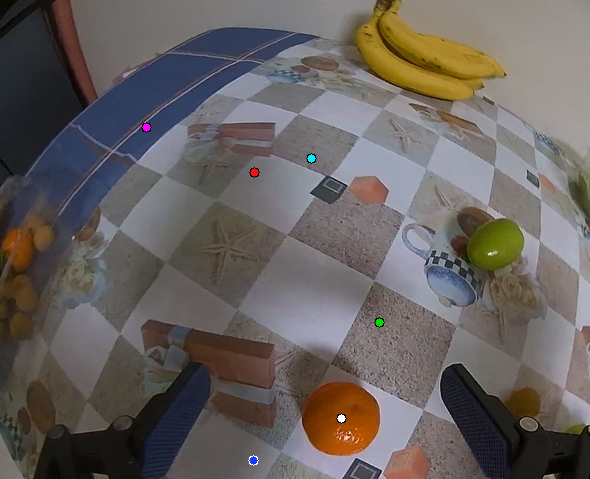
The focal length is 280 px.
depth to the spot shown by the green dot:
161 millimetres
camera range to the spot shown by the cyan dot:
230 millimetres
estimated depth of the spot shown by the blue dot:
121 millimetres
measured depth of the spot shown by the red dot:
224 millimetres
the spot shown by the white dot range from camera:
106 millimetres
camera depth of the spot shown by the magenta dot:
274 millimetres
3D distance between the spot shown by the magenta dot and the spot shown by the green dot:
316 millimetres
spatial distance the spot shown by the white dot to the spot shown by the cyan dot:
194 millimetres
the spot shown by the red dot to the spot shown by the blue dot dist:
207 millimetres
